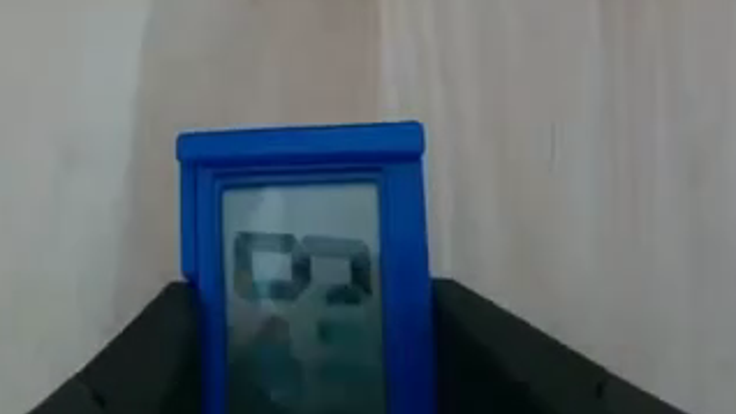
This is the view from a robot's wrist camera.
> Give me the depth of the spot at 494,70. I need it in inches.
About 6.2 inches.
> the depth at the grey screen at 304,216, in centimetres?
It's 10.5 centimetres away.
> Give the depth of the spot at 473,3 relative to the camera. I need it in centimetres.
16.1 centimetres from the camera.
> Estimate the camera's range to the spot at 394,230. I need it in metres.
Somewhere near 0.104 metres.
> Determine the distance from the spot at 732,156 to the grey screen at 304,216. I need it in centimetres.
My estimate is 9.5 centimetres.
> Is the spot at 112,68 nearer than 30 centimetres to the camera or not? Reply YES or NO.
YES.
